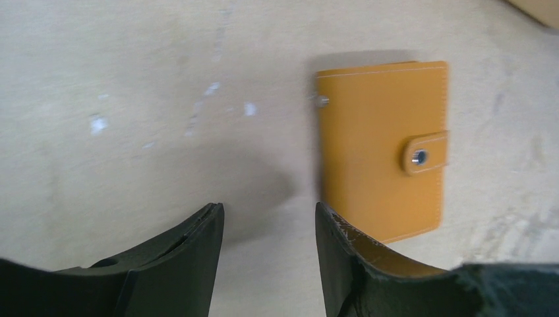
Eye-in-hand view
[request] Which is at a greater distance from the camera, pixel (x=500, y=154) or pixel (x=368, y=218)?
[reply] Pixel (x=500, y=154).
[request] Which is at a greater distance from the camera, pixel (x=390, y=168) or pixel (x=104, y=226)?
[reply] Pixel (x=390, y=168).
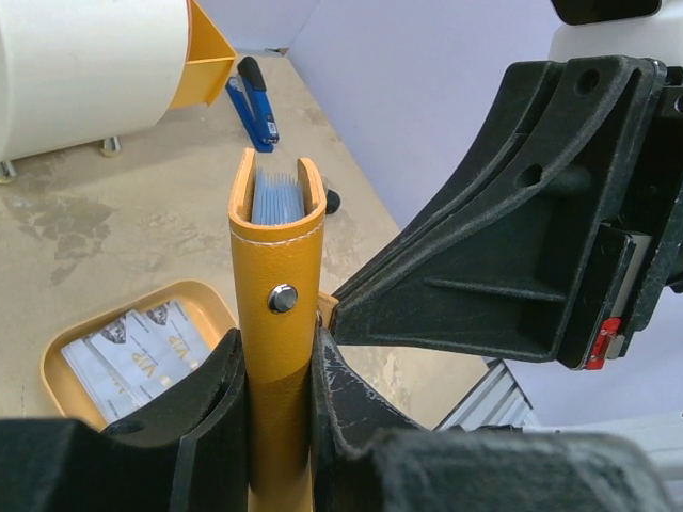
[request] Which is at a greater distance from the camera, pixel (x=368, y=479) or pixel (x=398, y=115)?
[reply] Pixel (x=398, y=115).
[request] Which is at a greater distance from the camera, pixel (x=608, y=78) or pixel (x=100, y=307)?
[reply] Pixel (x=100, y=307).
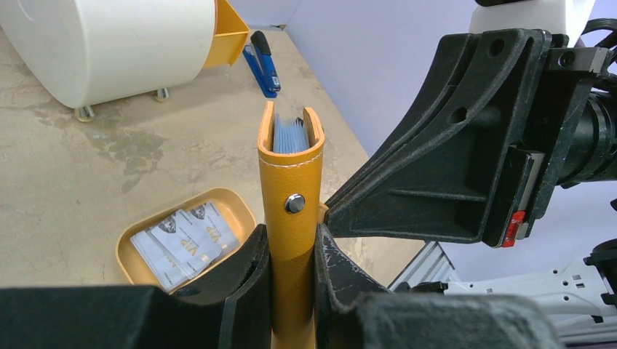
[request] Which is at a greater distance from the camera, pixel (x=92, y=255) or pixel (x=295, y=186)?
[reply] Pixel (x=92, y=255).
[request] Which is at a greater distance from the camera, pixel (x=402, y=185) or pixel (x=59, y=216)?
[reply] Pixel (x=59, y=216).
